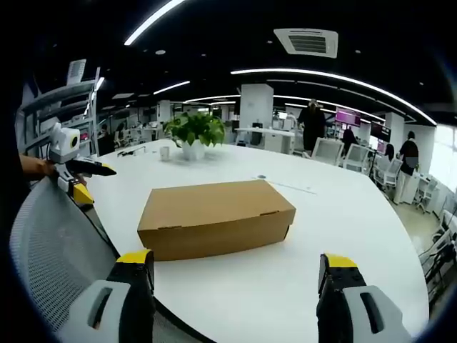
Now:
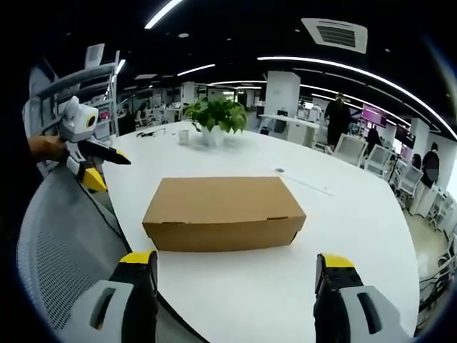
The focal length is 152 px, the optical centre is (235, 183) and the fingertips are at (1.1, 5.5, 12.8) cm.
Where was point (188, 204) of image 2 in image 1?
[182, 209]
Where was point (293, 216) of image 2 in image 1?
[283, 210]
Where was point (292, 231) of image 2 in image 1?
[284, 226]
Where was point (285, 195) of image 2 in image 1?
[272, 193]
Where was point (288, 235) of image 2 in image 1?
[281, 231]
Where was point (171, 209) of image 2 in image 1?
[164, 215]
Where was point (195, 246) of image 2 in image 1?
[191, 250]
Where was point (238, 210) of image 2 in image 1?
[231, 210]
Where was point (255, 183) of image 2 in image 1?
[242, 186]
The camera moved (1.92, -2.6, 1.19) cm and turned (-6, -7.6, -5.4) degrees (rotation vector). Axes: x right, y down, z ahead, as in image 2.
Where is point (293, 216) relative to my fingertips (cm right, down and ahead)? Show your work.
Match in image 1: (283, 210)
Lens distortion: small
Without the rotation = (283, 210) rotated by (6, 7.6, 5.4) degrees = (303, 200)
Parallax in y = 200 - 216 = -16 px
Pixels from centre = 200 - 183 = 17 px
Depth = (focal length × move down - pixels from centre × move ahead) / parallax = (152 × (-2.6) - 17 × 1.19) / (-16) = (-395.2 - 20.23) / (-16) = -415.43 / (-16) = 26.0 cm
Right of the camera ≈ 10.6 cm
Down from the camera ≈ 6.0 cm
From the fingertips = (right, down, depth) - fingertips = (10.6, 6.0, 26.0) - (1.1, 5.5, 12.8) = (9.5, 0.5, 13.2) cm
Would closing now pinch that exact spot? no
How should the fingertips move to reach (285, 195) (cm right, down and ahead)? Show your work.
Match in image 1: (272, 193)
Lens distortion: small
Without the rotation = (272, 193) rotated by (6, 7.6, 5.4) degrees = (294, 182)
Parallax in y = 182 - 195 = -13 px
Pixels from centre = 182 - 183 = -1 px
Depth = (focal length × move down - pixels from centre × move ahead) / parallax = (152 × (-2.6) - (-1) × 1.19) / (-13) = (-395.2 - (-1.19)) / (-13) = -394.01 / (-13) = 30.3 cm
Right of the camera ≈ 10.4 cm
Down from the camera ≈ 2.5 cm
From the fingertips = (right, down, depth) - fingertips = (10.4, 2.5, 30.3) - (1.1, 5.5, 12.8) = (9.3, -3.0, 17.5) cm
Would closing now pinch that exact spot? no
